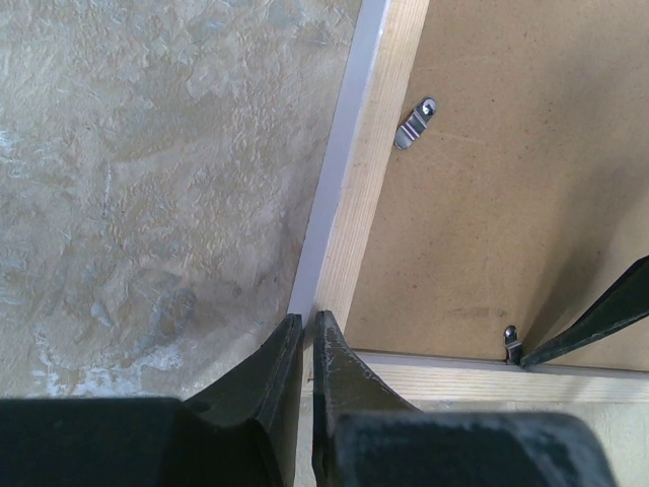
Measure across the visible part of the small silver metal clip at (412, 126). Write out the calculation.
True span ≈ 2.3 cm
Opposite edges: (396, 146), (434, 100)
Apparent span = √((434 − 396)² + (146 − 100)²) = 60 px
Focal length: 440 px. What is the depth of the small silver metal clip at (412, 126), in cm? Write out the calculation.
Distance = focal length × true span / apparent span = 440 × 2.3 / 60 = 16.9 cm
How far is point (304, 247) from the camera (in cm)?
16.1
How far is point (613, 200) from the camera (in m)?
0.21
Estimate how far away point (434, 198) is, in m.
0.17
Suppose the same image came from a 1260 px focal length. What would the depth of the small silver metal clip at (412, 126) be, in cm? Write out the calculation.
Distance = focal length × true span / apparent span = 1260 × 2.3 / 60 = 48.3 cm
